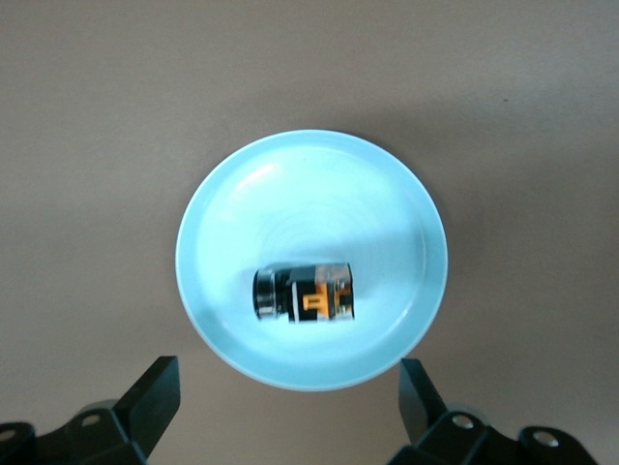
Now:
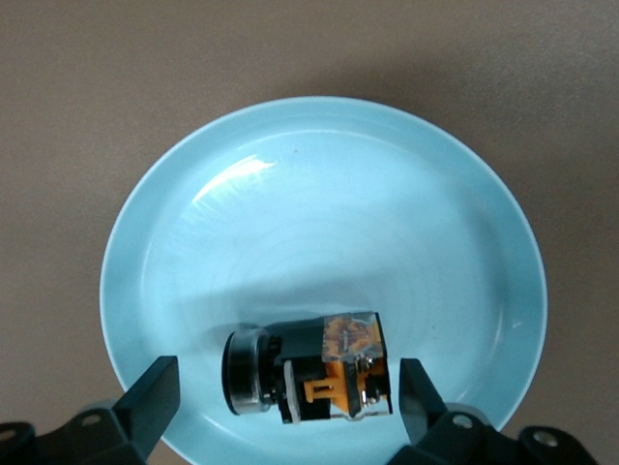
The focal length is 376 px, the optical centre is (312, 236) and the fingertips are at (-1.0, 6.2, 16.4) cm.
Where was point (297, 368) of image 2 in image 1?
[299, 287]
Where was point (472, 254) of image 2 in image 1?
[407, 230]
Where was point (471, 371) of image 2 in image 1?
[404, 305]
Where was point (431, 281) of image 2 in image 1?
[383, 246]
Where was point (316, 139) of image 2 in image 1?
[316, 153]
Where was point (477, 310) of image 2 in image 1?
[409, 266]
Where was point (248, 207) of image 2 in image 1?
[271, 193]
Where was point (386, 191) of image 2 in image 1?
[357, 187]
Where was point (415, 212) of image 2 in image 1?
[374, 202]
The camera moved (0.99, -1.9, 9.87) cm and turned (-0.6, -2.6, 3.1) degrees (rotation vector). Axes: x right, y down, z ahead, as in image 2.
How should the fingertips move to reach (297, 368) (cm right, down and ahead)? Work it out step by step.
Same point in image 1: (299, 287)
Lens distortion: small
With the camera's turn undone = (299, 287) rotated by (0.6, 2.6, -3.1) degrees = (319, 283)
Shift in y = 283 - 368 = -85 px
Pixels from centre = 283 - 236 = 47 px
Depth = (focal length * move down - pixels from centre * move ahead) / shift = (376 * (-1.9) - 47 * 9.87) / (-85) = (-714.4 - 463.89) / (-85) = -1178.29 / (-85) = 13.9 cm
Right of the camera = (x - centre x) * depth / focal length = (297 - 312) * 13.9 / 376 = -0.6 cm
Down from the camera = (y - centre y) * depth / focal length = (368 - 236) * 13.9 / 376 = 4.9 cm
From the fingertips = (right, down, depth) - fingertips = (-0.6, 4.9, 13.9) - (-1.0, 6.2, 16.4) = (0.4, -1.3, -2.5) cm
Is that point where the fingertips would close? maybe
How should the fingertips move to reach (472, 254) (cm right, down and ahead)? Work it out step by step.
Same point in image 1: (407, 230)
Lens distortion: small
With the camera's turn undone = (407, 230) rotated by (0.6, 2.6, -3.1) degrees = (425, 220)
Shift in x = 425 - 472 = -47 px
Pixels from centre = 425 - 312 = 113 px
Depth = (focal length * move right - pixels from centre * move ahead) / shift = (376 * 0.99 - 113 * 9.87) / (-47) = (372.24 - 1115.31) / (-47) = -743.07 / (-47) = 15.8 cm
Right of the camera = (x - centre x) * depth / focal length = (472 - 312) * 15.8 / 376 = 6.7 cm
Down from the camera = (y - centre y) * depth / focal length = (254 - 236) * 15.8 / 376 = 0.8 cm
From the fingertips = (right, down, depth) - fingertips = (6.7, 0.8, 15.8) - (-1.0, 6.2, 16.4) = (7.7, -5.4, -0.6) cm
Is that point where the fingertips would close? no
